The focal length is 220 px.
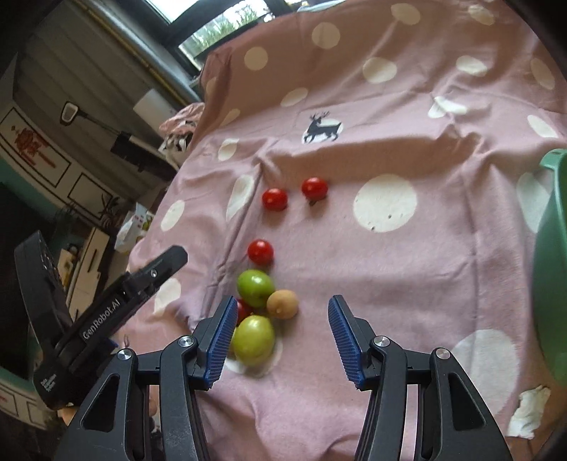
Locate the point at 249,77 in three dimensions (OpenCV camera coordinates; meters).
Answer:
(-0.085, -0.427, 0.439)

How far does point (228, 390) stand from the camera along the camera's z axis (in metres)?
0.15

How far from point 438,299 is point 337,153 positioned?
183mm

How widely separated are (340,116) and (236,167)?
0.19m

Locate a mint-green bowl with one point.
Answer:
(553, 269)

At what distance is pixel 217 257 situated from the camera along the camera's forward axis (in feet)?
0.84

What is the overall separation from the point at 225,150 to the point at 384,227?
34.6 cm

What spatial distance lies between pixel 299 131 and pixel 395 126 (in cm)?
15.8

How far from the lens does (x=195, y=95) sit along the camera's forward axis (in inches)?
35.31

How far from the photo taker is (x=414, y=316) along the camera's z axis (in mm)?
139

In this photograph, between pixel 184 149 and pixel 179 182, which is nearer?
pixel 179 182

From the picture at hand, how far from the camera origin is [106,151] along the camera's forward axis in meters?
1.31

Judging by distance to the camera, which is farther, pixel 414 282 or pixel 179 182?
pixel 179 182

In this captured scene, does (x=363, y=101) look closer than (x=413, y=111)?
No

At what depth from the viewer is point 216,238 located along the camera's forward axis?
0.29m

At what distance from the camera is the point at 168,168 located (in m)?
1.22

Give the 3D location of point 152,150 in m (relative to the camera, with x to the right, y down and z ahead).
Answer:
(-0.802, -0.570, 1.088)

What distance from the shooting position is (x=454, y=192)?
0.507ft
